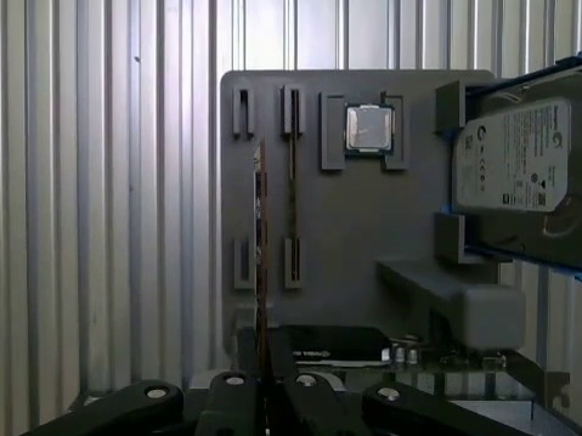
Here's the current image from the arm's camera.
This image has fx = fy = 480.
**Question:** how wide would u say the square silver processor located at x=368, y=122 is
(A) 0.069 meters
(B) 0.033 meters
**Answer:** B

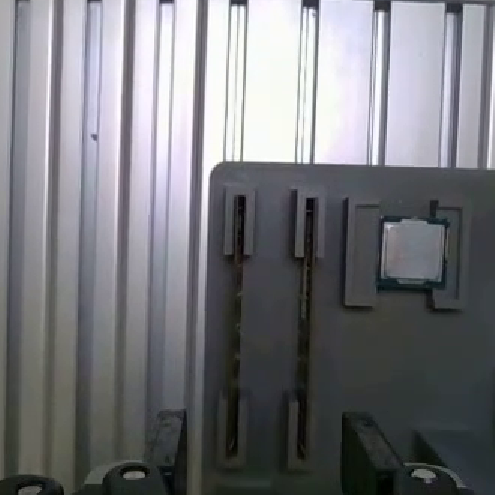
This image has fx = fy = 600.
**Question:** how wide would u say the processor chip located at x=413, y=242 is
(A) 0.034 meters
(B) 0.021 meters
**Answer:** A

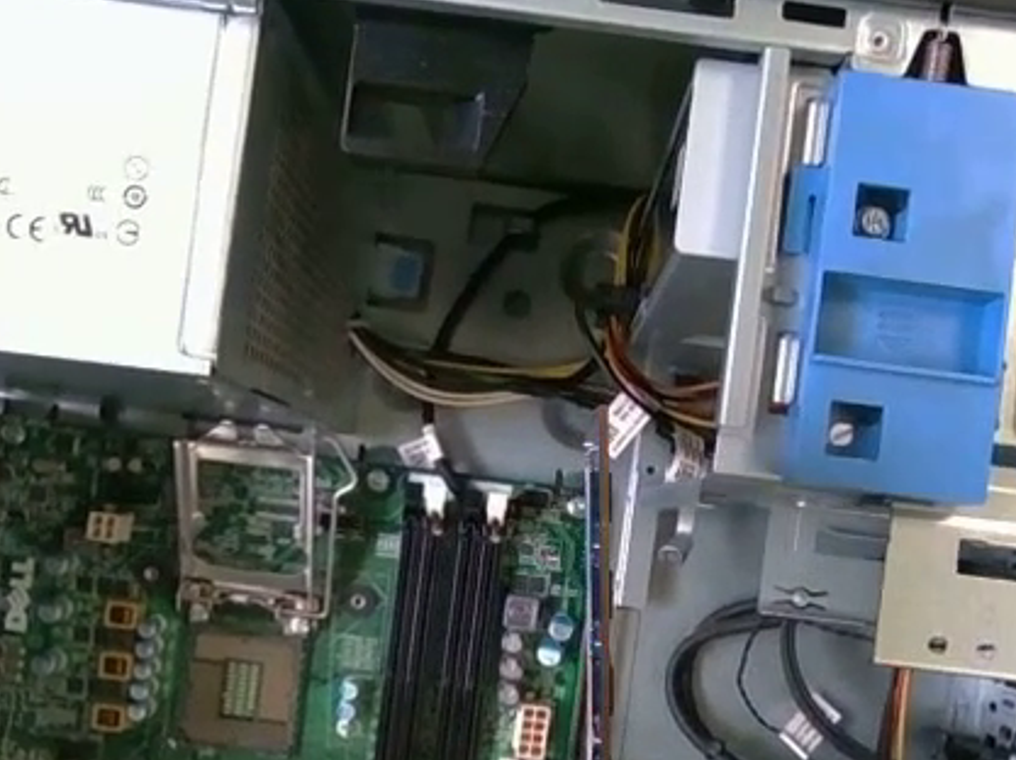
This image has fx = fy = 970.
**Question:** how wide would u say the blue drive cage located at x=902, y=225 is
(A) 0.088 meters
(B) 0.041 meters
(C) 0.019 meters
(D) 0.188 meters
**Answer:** B

